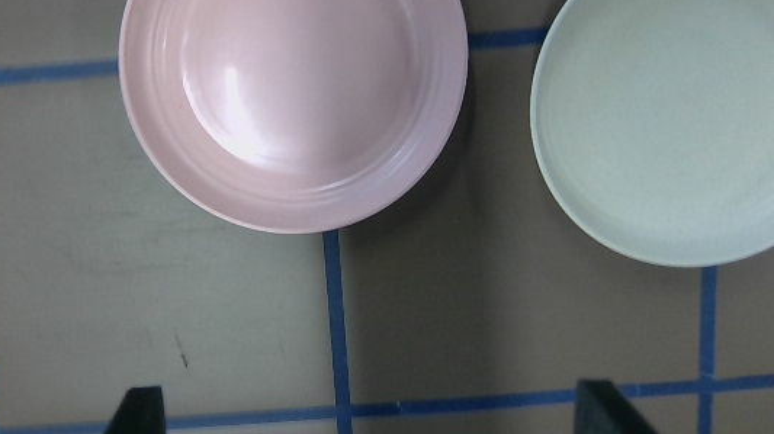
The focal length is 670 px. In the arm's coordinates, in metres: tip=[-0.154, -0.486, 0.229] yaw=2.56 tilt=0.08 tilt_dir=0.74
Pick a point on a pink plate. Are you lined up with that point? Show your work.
Pink plate: pixel (296, 54)
Spot straight below the gripper: (341, 172)
Error right in the image ≈ -0.027 m
Error up in the image ≈ 0.073 m
Image right, in the arm's axes = (cos(yaw), sin(yaw)) = (cos(2.56), sin(2.56)) = (-0.836, 0.549)
Image up, in the arm's axes = (-sin(yaw), cos(yaw)) = (-0.549, -0.836)
Move = error right × image right + error up × image up = -0.027 × (-0.836, 0.549) + 0.073 × (-0.549, -0.836) = (-0.018, -0.076) m
Goal = tip + move = (-0.154, -0.486) + (-0.018, -0.076) = (-0.172, -0.562) m
Distance to move = √((-0.018)² + (-0.076)²) = 0.078 m
Lined up (within 0.02 m)? 0.078 ≥ 0.02, so no
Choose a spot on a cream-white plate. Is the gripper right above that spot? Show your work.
Cream-white plate: pixel (664, 97)
Spot straight below the gripper: (341, 172)
Error right in the image ≈ 0.192 m
Error up in the image ≈ 0.046 m
Image right, in the arm's axes = (cos(yaw), sin(yaw)) = (cos(2.56), sin(2.56)) = (-0.836, 0.549)
Image up, in the arm's axes = (-sin(yaw), cos(yaw)) = (-0.549, -0.836)
Move = error right × image right + error up × image up = 0.192 × (-0.836, 0.549) + 0.046 × (-0.549, -0.836) = (-0.186, 0.067) m
Goal = tip + move = (-0.154, -0.486) + (-0.186, 0.067) = (-0.340, -0.419) m
Distance to move = √((-0.186)² + 0.067²) = 0.198 m
Lined up (within 0.02 m)? 0.198 ≥ 0.02, so no
